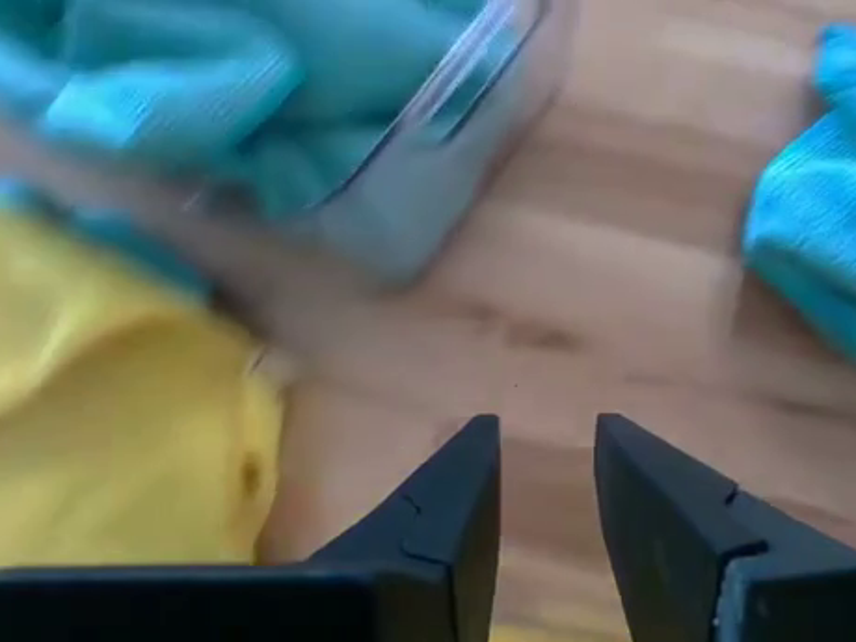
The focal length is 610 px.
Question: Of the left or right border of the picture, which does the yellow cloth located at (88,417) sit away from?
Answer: right

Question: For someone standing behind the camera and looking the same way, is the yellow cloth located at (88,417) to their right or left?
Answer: left

